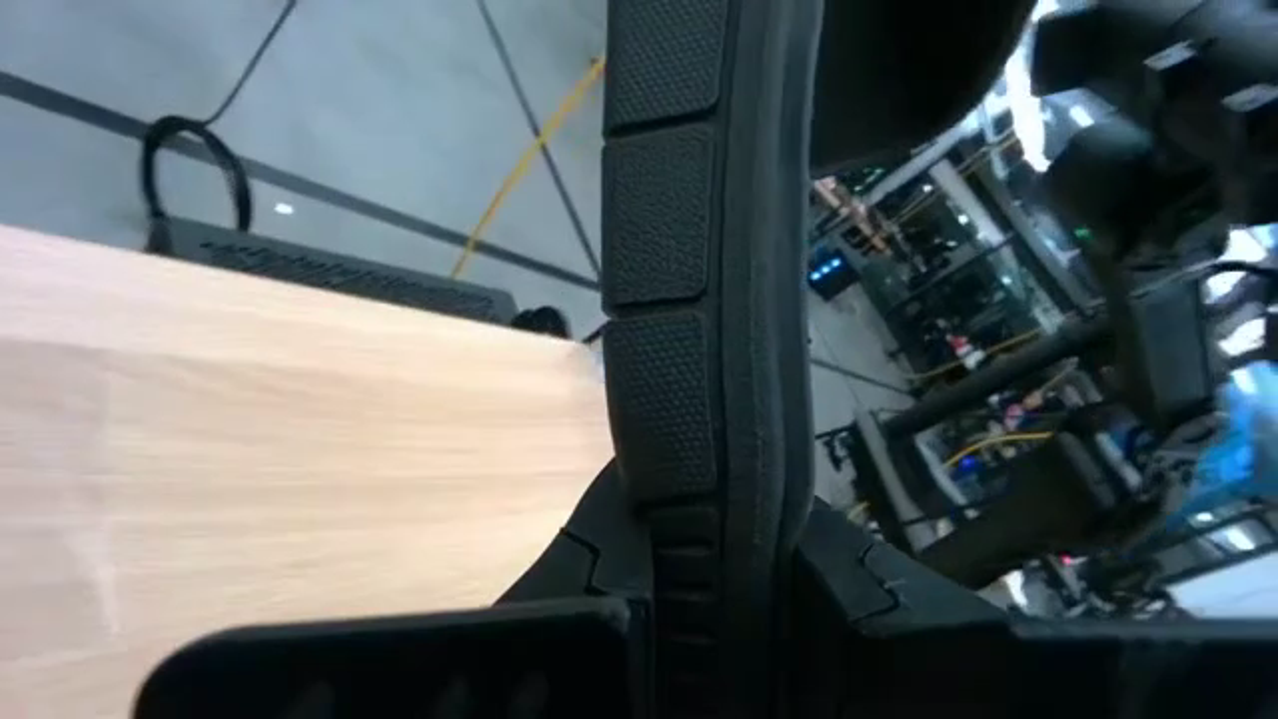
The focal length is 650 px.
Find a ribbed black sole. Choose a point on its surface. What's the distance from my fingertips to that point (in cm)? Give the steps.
Where the fingertips would meet: at (704, 479), depth ≈ 11.0 cm
Ribbed black sole: at (707, 100), depth ≈ 7.7 cm
Forward = object depth - fingertip depth = 7.7 - 11.0 = -3.3 cm
Right of the fingertips ≈ -0.2 cm
Down from the fingertips ≈ -5.1 cm
Total distance = sqrt(forward^2 + right^2 + down^2) = sqrt((-3.3)^2 + (-0.2)^2 + (-5.1)^2) = 6.1 cm
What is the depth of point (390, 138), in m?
2.315
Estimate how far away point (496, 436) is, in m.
0.357
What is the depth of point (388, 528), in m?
0.275
